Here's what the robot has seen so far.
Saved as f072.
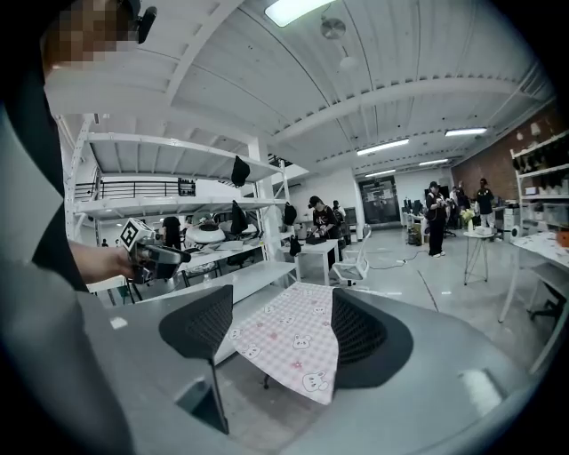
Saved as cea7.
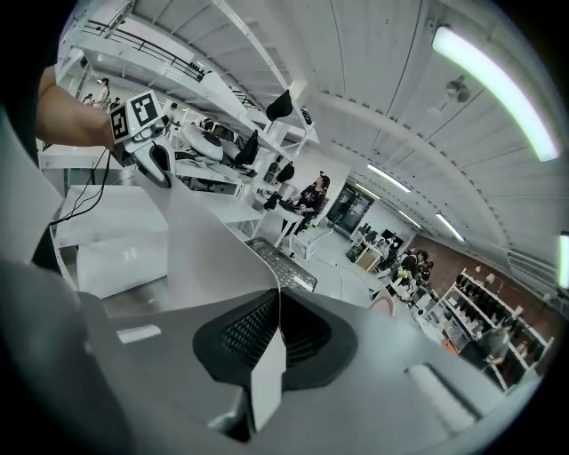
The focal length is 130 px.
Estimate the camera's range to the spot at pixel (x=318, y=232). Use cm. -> Roughly 446.7 cm.
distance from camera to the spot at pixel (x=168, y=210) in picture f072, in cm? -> Roughly 87.2 cm.
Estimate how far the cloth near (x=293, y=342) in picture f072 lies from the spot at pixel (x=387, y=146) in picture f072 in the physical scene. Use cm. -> Roughly 332.9 cm.
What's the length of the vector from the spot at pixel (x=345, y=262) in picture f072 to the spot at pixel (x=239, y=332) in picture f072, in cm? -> Roughly 139.7 cm.
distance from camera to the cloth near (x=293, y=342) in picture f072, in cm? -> Roughly 46.9 cm.
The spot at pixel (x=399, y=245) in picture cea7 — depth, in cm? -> Roughly 430.9 cm.
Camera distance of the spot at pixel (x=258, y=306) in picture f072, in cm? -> Roughly 135.1 cm.
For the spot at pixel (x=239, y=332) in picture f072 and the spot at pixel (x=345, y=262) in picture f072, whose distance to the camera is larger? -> The spot at pixel (x=345, y=262) in picture f072.
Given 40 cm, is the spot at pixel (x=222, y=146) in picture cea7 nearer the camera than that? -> No.
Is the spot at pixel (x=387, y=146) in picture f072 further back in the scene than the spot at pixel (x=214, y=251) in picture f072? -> Yes.
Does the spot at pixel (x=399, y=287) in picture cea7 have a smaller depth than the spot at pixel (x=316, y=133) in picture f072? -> Yes.
